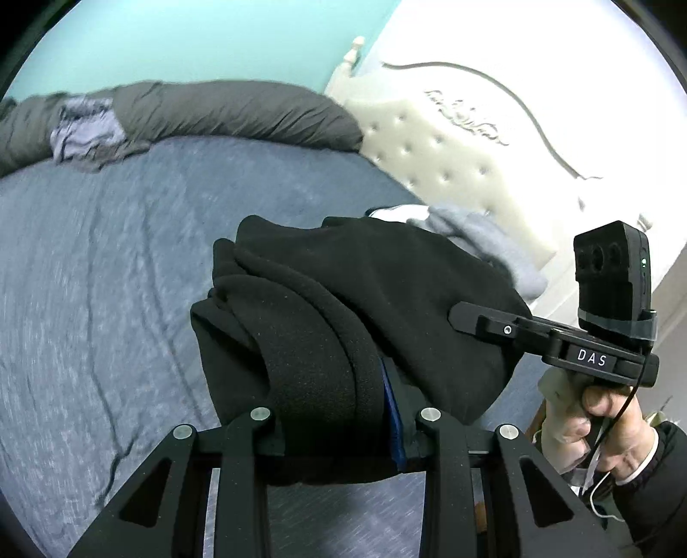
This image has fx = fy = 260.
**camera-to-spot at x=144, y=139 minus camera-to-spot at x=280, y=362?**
About 40.6 cm.

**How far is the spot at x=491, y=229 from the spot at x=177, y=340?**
About 50.2 cm.

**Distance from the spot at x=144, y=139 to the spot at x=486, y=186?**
About 106.5 cm.

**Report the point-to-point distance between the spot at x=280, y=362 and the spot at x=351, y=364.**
About 2.5 cm.

